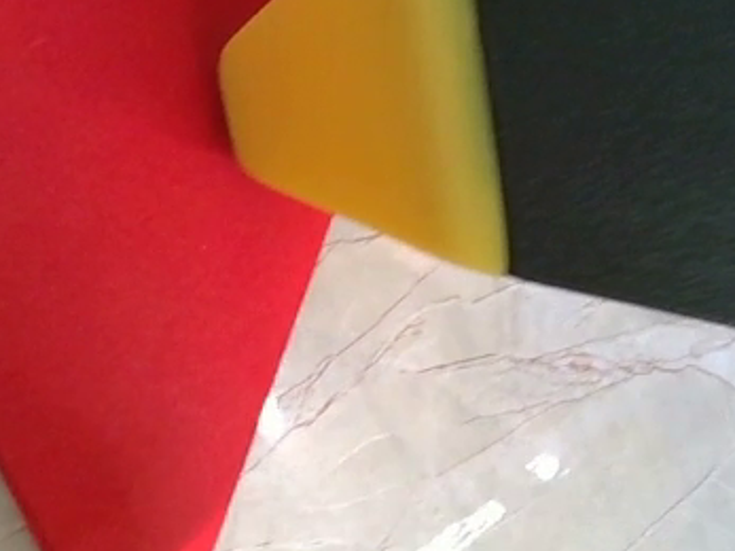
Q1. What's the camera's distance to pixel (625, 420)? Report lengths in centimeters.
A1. About 17.4cm.

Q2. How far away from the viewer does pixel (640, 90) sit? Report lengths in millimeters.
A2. Around 62mm.

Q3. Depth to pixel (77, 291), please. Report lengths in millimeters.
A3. It's 94mm away.

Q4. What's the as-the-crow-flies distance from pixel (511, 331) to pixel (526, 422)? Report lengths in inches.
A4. 0.8in or so.

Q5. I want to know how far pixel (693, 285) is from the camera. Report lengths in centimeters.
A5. Somewhere near 6.6cm.

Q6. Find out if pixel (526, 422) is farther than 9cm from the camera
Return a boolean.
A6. True

